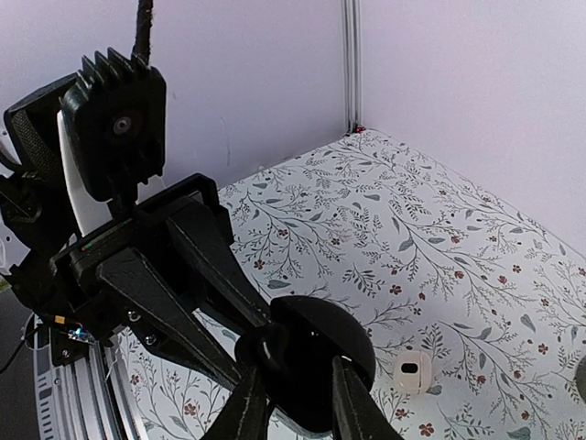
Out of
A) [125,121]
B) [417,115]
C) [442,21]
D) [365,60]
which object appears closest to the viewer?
[125,121]

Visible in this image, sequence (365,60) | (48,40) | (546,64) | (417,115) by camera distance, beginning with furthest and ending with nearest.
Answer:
(365,60) > (417,115) > (48,40) > (546,64)

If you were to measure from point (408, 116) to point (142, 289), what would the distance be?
69.4 cm

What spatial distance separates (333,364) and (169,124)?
60.4 cm

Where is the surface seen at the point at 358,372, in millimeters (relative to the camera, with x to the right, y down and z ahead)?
(21, 50, 91)

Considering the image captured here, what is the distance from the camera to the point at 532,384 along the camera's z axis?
10.68 inches

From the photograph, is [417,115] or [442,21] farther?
[417,115]

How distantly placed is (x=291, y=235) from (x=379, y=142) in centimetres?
36.6

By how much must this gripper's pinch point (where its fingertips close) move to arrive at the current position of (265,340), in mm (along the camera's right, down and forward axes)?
(-11, -11, 7)

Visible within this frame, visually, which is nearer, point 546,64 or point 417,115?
point 546,64

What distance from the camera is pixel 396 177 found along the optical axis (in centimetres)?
61.3

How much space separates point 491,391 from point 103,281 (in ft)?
1.31

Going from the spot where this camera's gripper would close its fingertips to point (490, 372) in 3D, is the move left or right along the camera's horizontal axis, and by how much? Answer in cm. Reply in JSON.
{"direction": "right", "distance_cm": 24.0}

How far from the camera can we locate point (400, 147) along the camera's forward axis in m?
0.70

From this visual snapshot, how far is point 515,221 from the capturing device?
1.577 ft

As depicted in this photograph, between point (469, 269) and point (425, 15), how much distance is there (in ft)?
1.58

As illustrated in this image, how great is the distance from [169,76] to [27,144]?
0.46m

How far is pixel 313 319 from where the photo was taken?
0.10m

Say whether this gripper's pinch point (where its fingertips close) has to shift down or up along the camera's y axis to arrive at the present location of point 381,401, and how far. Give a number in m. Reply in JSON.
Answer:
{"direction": "down", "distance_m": 0.154}

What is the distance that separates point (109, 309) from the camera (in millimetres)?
129

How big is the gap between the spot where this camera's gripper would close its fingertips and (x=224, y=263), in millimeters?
59

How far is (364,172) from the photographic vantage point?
63.5 centimetres

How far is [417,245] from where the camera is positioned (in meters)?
0.47

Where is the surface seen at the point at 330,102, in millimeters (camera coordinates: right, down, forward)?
(93, -299, 768)

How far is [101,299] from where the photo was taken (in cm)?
12.2

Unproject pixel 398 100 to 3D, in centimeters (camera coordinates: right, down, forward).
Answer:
(24.5, -27.4, 66.9)

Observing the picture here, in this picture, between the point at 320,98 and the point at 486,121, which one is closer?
the point at 486,121
